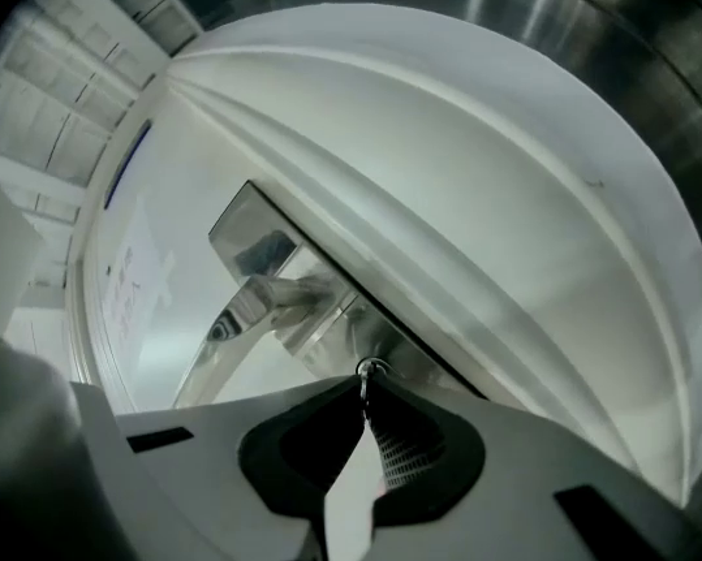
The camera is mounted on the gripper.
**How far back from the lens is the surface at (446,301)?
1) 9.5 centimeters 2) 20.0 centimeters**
1)

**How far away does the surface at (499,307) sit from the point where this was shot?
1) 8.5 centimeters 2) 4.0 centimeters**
1)

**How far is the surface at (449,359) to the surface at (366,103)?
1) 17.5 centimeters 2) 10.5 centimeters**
1)

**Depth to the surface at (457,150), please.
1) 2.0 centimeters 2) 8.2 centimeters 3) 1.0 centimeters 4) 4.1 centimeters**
2)

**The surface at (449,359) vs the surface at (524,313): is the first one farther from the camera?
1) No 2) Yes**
2)

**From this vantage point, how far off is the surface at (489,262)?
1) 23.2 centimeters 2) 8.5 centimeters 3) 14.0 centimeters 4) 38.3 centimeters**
2)

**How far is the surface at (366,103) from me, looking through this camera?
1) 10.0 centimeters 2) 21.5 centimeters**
1)

